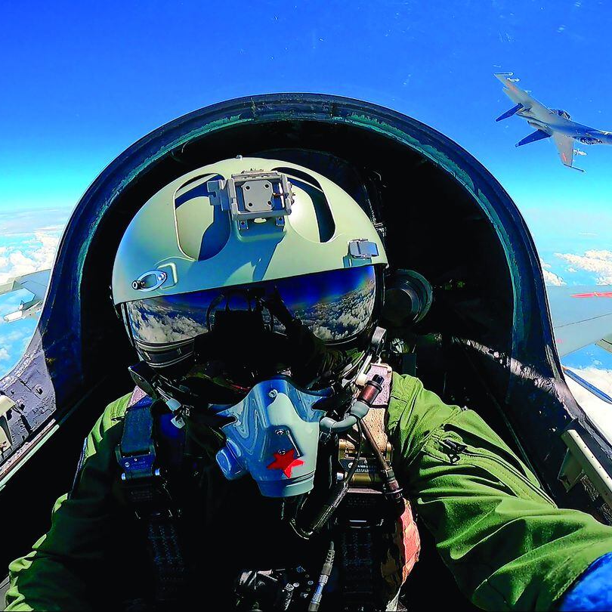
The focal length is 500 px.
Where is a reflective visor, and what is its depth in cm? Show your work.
Position in the image: (298, 294)
Edge pixels: (128, 320), (374, 296)
Size in the image = √((374 − 128)² + (320 − 296)²) = 247 px
True size ≈ 24.7 cm
Depth = focal length × true size ÷ size in the image = 500 × 24.7 ÷ 247 = 50.0 cm
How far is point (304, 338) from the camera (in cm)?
49.1
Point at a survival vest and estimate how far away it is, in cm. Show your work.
Position in the image: (350, 530)
Edge pixels: (126, 490), (418, 551)
Size in the image = √((418 − 126)² + (551 − 490)²) = 298 px
True size ≈ 31.5 cm
Depth = focal length × true size ÷ size in the image = 500 × 31.5 ÷ 298 = 52.9 cm
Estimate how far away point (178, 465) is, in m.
0.540
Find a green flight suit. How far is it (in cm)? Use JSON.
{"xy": [432, 477], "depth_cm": 49.7}
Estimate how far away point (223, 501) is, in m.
0.542
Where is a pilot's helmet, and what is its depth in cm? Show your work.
Position in the image: (249, 280)
Edge pixels: (114, 298), (384, 263)
Size in the image = √((384 − 114)² + (298 − 263)²) = 272 px
True size ≈ 27.0 cm
Depth = focal length × true size ÷ size in the image = 500 × 27.0 ÷ 272 = 49.6 cm
